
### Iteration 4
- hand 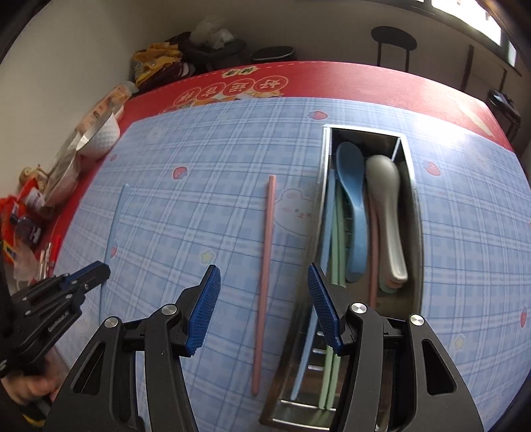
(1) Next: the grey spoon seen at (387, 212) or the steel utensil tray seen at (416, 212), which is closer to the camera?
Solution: steel utensil tray
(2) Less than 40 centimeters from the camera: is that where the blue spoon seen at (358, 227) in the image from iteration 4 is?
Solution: Yes
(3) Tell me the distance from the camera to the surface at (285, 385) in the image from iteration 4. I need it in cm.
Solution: 12.5

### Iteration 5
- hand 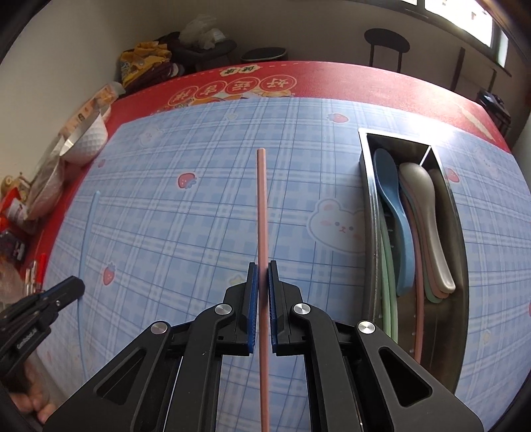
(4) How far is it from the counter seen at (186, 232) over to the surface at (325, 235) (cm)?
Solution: 13.8
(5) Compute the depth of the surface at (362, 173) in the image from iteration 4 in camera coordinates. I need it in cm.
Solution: 19.9
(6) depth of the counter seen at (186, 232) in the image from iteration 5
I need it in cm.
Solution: 20.4

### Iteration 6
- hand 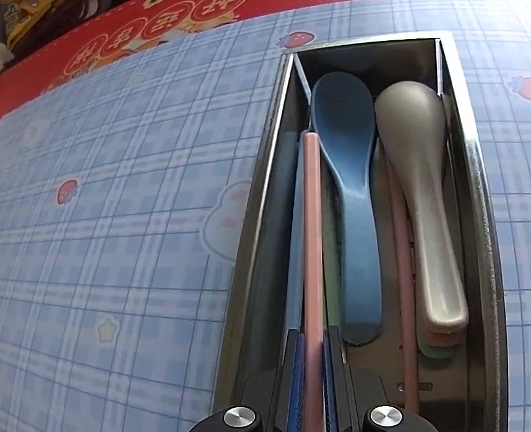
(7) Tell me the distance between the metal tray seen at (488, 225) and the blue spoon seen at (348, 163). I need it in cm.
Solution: 8.1
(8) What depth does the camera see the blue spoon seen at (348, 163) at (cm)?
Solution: 18.2

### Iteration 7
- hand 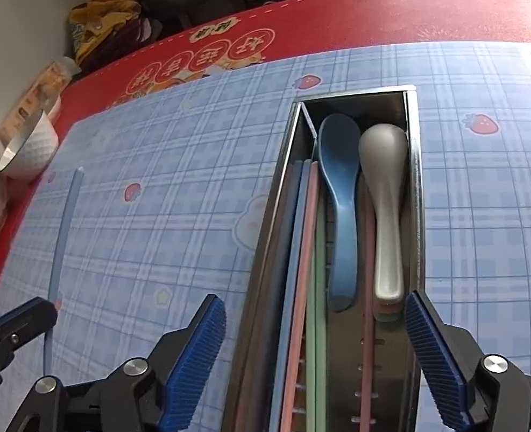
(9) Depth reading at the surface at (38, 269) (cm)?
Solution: 37.0
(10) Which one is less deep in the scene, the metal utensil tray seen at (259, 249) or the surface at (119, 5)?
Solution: metal utensil tray seen at (259, 249)
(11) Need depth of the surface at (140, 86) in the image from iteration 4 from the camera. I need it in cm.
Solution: 61.6
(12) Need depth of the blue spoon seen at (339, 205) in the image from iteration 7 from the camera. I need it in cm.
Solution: 21.2
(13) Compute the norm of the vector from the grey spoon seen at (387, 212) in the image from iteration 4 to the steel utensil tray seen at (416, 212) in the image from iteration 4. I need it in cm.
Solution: 3.0
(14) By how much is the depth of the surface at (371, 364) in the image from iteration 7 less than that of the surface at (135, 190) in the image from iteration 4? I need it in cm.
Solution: 12.2
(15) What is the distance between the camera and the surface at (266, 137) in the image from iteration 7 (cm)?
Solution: 30.4
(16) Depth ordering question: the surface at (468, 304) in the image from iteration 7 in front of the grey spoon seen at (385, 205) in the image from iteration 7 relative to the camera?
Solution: Yes
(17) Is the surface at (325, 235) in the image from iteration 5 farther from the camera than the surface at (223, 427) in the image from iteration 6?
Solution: Yes
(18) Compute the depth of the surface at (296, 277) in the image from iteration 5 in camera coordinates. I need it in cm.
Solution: 16.4
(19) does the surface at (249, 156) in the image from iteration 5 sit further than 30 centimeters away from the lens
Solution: No
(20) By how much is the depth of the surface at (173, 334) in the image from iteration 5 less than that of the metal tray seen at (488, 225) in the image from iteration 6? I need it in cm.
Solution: 4.9
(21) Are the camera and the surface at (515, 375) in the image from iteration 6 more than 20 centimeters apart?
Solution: No
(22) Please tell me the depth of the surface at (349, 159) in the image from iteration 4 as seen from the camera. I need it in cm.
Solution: 19.9
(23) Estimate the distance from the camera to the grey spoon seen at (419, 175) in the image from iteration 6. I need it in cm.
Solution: 15.7
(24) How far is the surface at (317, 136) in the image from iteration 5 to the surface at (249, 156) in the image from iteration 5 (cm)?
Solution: 9.0
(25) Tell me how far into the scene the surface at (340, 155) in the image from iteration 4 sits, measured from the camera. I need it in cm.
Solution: 19.8
